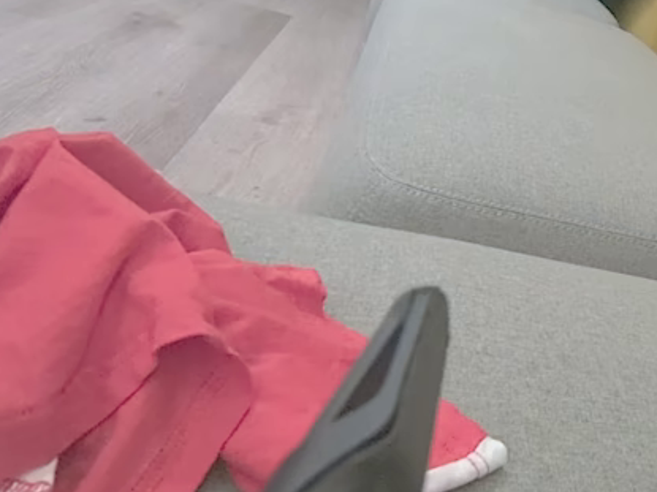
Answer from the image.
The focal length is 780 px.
Question: Which sits in front relative to the camera, the spot at pixel (100,374) or the spot at pixel (334,489)?
Answer: The spot at pixel (334,489)

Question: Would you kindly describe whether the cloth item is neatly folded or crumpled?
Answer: It is lying in a crumpled heap.

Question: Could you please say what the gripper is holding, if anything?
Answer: Nothing that can be seen.

Question: How far away from the viewer does the crumpled garment at (54,320) sit?
Answer: 28.4cm

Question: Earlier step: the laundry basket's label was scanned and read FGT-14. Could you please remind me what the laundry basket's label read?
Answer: The laundry basket's label read FGT-14.

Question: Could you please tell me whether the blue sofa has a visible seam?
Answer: The sofa is grey, with a visible seam.

Question: How much deeper does the spot at pixel (358,233) sit in the image than the spot at pixel (219,306)?
Answer: 17.6cm

